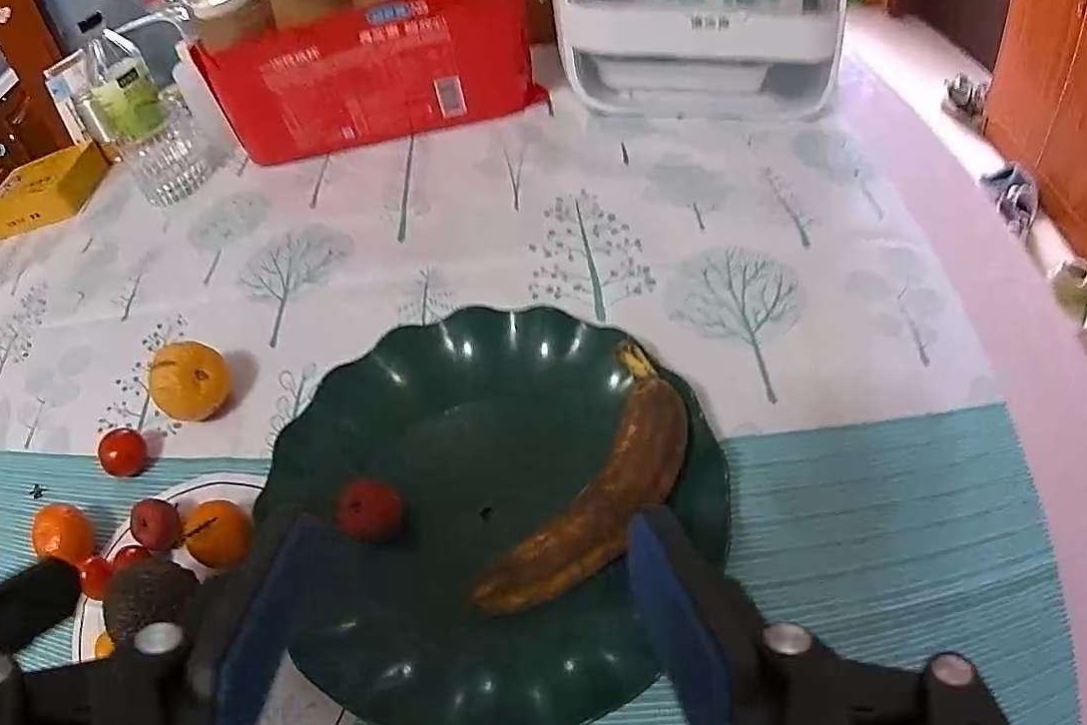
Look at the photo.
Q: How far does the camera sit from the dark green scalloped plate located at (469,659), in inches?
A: 10.1
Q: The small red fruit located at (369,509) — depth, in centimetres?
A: 29.0
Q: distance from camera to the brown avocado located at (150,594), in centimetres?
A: 25.6
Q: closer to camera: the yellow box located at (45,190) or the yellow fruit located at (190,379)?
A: yellow fruit
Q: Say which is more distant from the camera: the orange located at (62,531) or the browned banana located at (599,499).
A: orange
